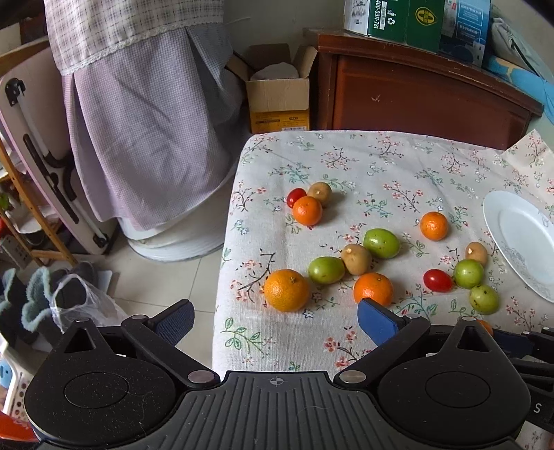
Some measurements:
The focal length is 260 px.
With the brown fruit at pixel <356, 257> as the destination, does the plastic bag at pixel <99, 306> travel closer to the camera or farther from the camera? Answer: closer
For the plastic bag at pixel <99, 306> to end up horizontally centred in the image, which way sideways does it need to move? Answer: right
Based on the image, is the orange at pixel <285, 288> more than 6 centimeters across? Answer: no
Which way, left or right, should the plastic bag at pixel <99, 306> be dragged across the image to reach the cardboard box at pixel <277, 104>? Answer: right
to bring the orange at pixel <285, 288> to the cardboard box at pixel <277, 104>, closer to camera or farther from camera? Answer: farther
